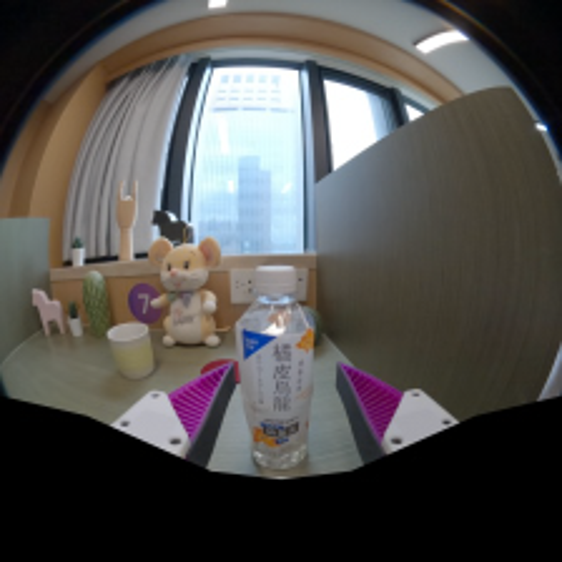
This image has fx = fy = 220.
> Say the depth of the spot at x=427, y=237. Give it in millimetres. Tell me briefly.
Depth: 200 mm.
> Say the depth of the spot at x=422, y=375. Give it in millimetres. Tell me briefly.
Depth: 206 mm.
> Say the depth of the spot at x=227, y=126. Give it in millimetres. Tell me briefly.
Depth: 1064 mm.
